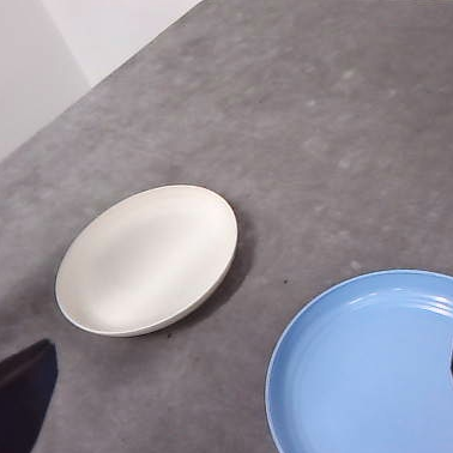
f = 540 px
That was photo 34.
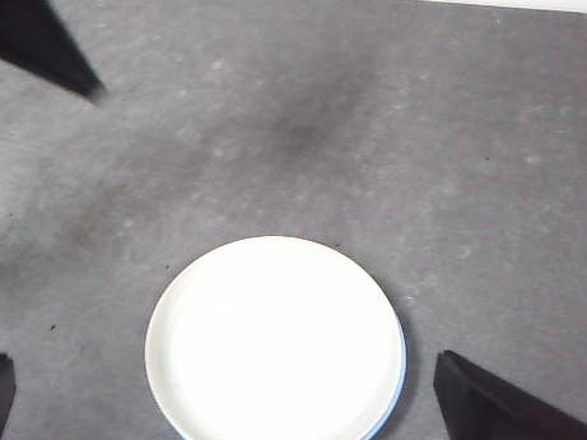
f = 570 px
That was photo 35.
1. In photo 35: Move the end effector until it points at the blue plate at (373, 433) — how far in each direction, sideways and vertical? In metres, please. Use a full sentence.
In the plane perpendicular to the gripper's axis, the tool must move to align with the blue plate at (373, 433) by 0.105 metres to the right and 0.206 metres down.
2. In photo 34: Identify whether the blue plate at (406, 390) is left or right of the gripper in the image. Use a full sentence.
The blue plate at (406, 390) lies to the gripper's right.
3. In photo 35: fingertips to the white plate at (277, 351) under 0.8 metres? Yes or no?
yes
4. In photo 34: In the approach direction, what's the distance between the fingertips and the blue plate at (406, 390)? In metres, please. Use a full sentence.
Along where the gripper points, the separation between its tips and the blue plate at (406, 390) is 0.228 metres.
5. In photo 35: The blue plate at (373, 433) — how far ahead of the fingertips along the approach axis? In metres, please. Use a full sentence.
Measured along the approach axis, the fingertips are short of the blue plate at (373, 433) by 0.223 metres.
